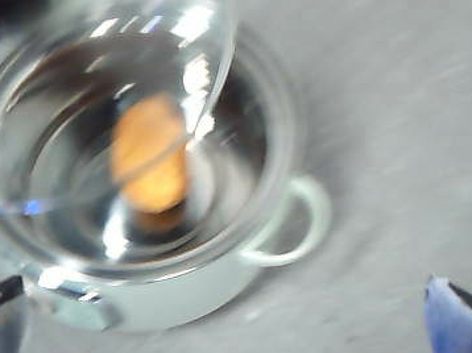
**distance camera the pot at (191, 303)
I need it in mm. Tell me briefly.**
The pot at (191, 303) sits about 438 mm away.

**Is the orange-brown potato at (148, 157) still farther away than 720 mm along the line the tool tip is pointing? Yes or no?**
no

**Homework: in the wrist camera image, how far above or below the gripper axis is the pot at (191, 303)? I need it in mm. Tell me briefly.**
Move 174 mm down.

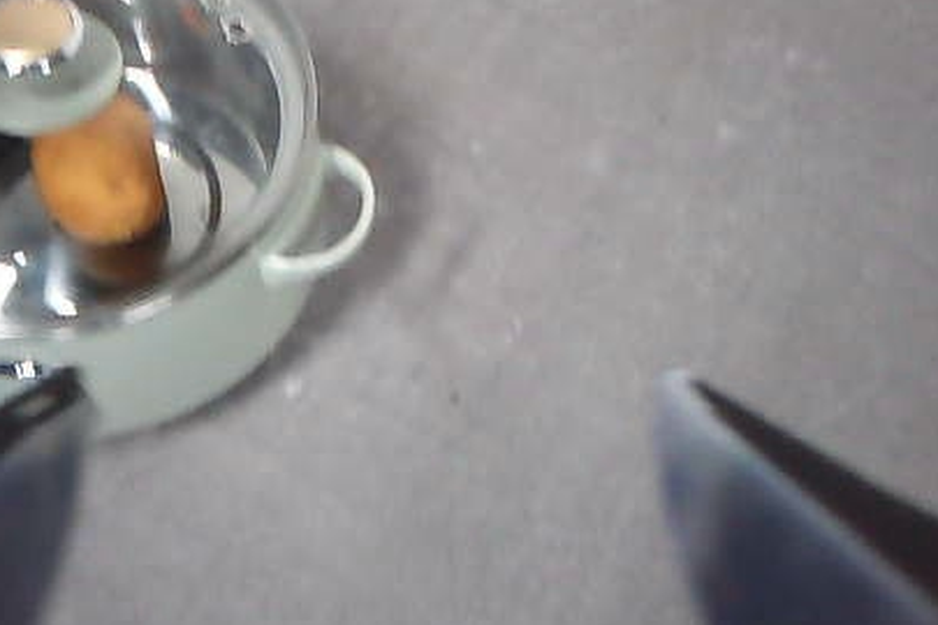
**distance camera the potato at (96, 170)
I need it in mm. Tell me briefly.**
The potato at (96, 170) sits about 507 mm away.

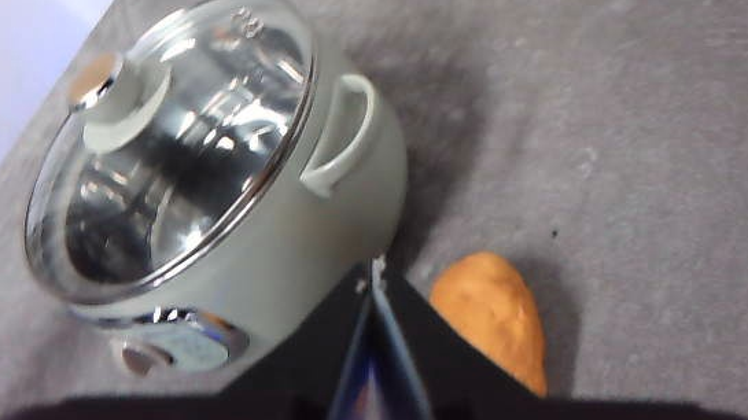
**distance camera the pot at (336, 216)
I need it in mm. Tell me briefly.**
The pot at (336, 216) sits about 360 mm away.

